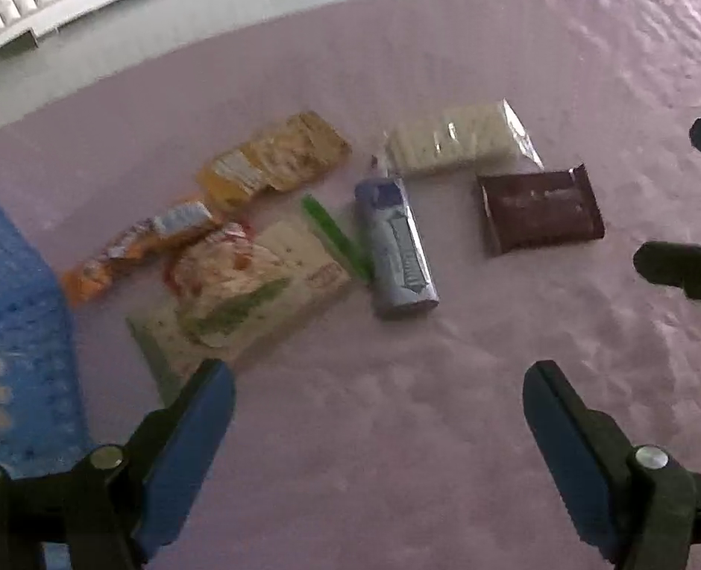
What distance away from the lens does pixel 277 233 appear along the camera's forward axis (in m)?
0.25

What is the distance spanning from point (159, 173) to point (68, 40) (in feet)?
4.34

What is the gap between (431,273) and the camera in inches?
9.66

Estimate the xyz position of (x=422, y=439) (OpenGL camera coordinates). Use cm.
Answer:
(3.4, -7.5, -21.0)

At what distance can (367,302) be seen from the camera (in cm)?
24.0

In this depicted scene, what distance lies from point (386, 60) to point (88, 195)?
244 millimetres

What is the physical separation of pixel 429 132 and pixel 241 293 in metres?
0.15

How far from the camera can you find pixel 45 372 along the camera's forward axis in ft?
0.62

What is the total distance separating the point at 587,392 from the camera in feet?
0.69

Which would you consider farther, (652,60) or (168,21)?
(168,21)

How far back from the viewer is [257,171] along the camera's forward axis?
0.902 feet

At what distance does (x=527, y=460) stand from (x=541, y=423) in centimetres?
12.3

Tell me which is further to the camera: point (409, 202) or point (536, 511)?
point (409, 202)

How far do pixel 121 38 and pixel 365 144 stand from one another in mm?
1218

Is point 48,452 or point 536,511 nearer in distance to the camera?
point 48,452

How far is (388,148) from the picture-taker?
27.3 centimetres

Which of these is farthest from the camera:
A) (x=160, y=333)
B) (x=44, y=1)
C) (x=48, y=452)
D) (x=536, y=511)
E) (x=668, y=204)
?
(x=44, y=1)

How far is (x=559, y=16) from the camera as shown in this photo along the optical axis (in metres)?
0.34

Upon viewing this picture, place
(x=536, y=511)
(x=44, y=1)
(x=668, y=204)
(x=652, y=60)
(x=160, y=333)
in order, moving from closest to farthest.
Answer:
(x=536, y=511) → (x=160, y=333) → (x=668, y=204) → (x=652, y=60) → (x=44, y=1)

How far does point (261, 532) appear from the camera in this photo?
0.638ft

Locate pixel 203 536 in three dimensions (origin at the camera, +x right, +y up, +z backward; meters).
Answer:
(-0.073, -0.126, -0.194)

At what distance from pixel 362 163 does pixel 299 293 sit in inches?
3.85

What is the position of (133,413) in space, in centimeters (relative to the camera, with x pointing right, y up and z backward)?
(-11.7, -7.1, -22.0)
